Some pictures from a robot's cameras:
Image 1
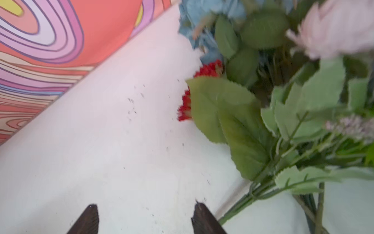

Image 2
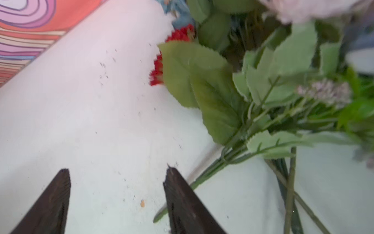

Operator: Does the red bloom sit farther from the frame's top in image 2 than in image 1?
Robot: no
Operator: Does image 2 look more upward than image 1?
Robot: no
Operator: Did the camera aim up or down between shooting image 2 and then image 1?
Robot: up
